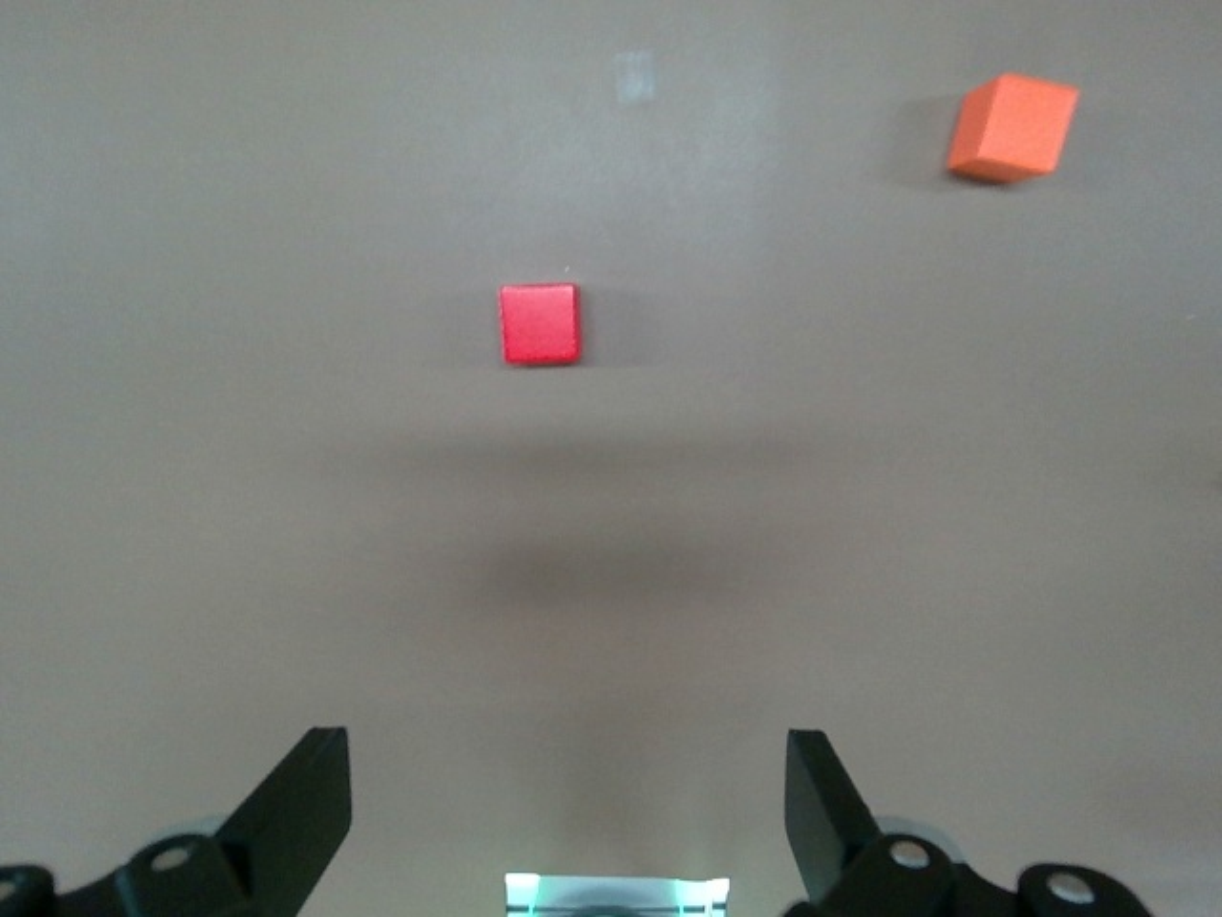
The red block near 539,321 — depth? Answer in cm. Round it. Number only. 48
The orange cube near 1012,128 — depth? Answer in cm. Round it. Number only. 45
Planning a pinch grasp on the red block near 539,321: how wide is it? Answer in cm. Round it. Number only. 5
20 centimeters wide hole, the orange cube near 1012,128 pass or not yes
